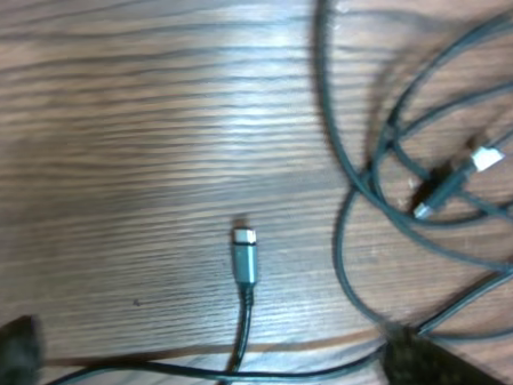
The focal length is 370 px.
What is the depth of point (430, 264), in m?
0.195
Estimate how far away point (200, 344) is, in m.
0.198
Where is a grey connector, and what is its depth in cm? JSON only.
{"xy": [245, 235], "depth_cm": 18.0}
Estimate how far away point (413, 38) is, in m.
0.161
